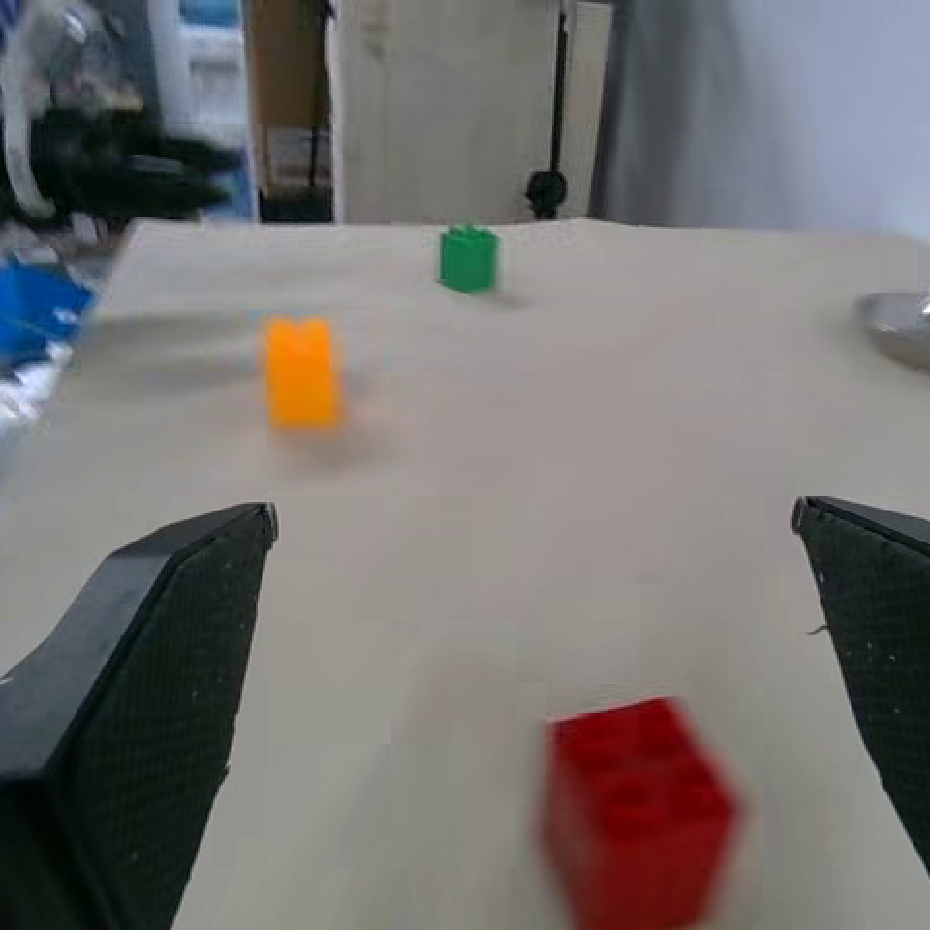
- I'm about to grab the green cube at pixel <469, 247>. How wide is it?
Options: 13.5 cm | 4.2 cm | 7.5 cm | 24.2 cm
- 4.2 cm
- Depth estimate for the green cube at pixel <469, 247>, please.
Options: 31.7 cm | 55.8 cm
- 55.8 cm
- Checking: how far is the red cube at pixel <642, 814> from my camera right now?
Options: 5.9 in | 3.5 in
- 5.9 in
